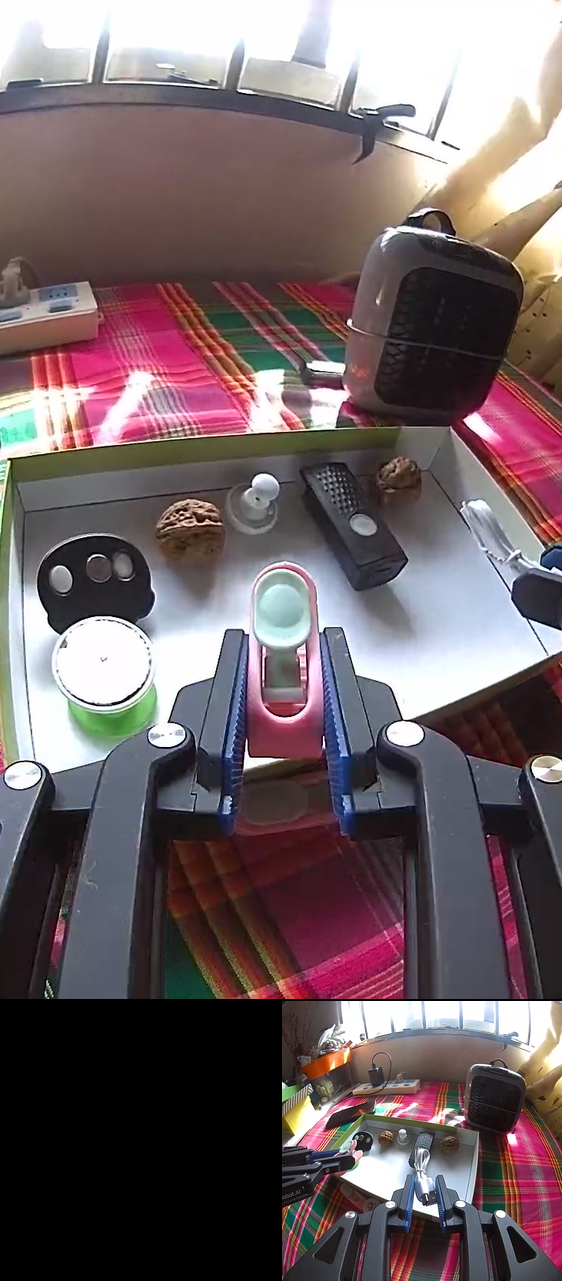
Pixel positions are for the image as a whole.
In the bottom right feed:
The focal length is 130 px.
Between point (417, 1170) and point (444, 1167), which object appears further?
point (444, 1167)

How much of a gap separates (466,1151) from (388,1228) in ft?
0.62

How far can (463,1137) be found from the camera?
224 millimetres

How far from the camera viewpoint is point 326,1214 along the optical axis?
0.15m

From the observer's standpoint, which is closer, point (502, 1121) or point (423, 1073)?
point (502, 1121)

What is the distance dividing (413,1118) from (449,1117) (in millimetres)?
82

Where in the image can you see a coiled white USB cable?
(423, 1171)

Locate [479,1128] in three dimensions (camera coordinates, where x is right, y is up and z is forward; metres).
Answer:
(0.120, 0.027, 0.261)

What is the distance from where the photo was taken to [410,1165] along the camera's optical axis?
0.20 metres

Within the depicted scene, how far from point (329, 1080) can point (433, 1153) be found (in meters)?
0.56

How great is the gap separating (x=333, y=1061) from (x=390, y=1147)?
0.49 metres

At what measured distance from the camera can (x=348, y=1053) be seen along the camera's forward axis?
1.470 feet

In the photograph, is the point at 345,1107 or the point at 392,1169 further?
the point at 345,1107

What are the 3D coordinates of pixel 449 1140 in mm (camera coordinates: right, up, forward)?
(43, 1, 206)

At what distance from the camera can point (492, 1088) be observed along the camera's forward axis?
0.19 meters

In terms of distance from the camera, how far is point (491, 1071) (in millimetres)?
180

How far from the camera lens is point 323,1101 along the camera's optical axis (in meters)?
0.47

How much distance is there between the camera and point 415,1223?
146mm
